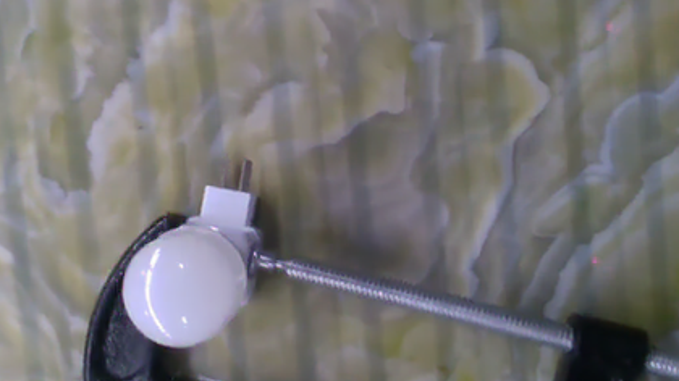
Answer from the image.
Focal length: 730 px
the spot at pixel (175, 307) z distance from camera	310 millimeters
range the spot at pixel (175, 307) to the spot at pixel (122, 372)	124 millimeters
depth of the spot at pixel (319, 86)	411 millimeters
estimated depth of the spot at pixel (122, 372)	409 millimeters
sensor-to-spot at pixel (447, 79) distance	408 millimeters
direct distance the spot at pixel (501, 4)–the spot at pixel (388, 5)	62 millimeters
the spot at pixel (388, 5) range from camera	408 millimeters
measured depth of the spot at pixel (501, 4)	405 millimeters
